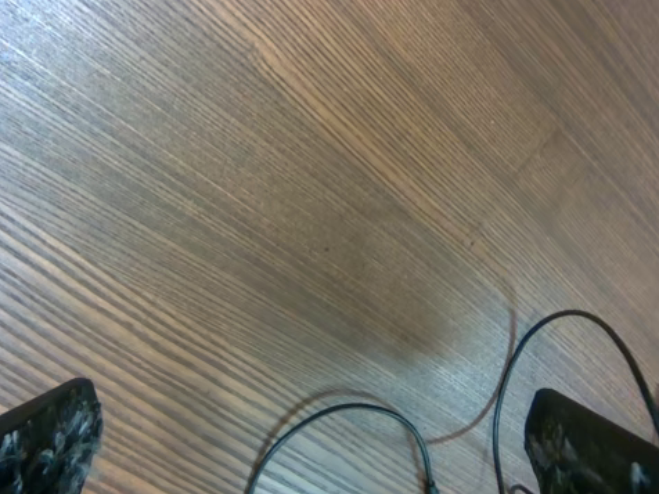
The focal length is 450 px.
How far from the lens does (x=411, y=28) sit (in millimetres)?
235

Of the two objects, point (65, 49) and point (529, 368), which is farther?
point (529, 368)

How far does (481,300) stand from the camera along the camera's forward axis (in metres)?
0.288

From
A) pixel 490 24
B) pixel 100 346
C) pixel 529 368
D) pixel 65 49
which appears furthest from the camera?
pixel 529 368

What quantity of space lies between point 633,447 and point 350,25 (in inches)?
8.42

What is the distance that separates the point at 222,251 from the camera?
22.8cm

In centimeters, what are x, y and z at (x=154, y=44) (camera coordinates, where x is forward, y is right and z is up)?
(19.9, -7.8, 9.0)

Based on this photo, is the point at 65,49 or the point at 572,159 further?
the point at 572,159

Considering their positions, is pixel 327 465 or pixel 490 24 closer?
pixel 490 24

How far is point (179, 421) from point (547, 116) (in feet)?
0.910

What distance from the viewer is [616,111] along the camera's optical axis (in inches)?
11.46

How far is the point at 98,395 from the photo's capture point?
0.224 meters

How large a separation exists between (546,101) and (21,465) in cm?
29.7

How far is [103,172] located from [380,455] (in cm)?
23.3

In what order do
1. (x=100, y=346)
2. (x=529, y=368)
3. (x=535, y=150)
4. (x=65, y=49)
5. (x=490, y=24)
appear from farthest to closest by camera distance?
(x=529, y=368), (x=535, y=150), (x=490, y=24), (x=100, y=346), (x=65, y=49)

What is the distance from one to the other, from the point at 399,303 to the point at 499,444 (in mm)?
143

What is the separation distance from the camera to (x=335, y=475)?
11.07 inches

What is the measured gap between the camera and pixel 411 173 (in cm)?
25.3

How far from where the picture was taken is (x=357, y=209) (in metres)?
0.247

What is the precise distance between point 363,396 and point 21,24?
254mm

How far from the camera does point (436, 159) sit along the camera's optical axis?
0.257m

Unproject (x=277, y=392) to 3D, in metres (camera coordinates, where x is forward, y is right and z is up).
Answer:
(0.255, -0.030, -0.083)

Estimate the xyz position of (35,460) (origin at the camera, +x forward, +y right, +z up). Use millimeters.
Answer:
(74, -50, -36)
